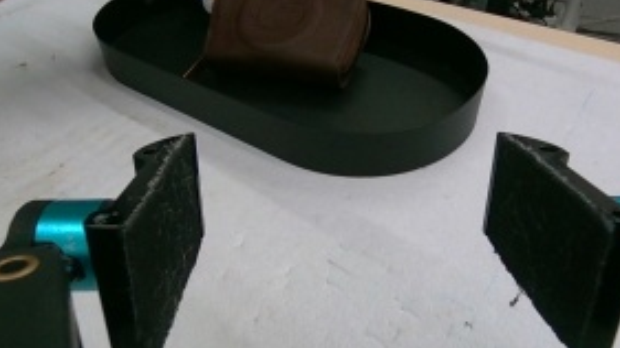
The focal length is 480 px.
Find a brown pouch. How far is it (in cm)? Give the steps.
Location: (287, 23)
Endpoints: (212, 9), (367, 28)
Span in the image = sqrt((367 - 212)**2 + (28 - 9)**2) = 156 px
True span ~ 10.9 cm
Distance = focal length * true span / span in the image = 480 * 10.9 / 156 = 33.5 cm
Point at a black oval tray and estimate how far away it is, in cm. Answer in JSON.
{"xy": [404, 106], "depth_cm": 30.7}
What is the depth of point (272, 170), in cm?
26.6
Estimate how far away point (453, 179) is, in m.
0.255
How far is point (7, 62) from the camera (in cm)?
37.4
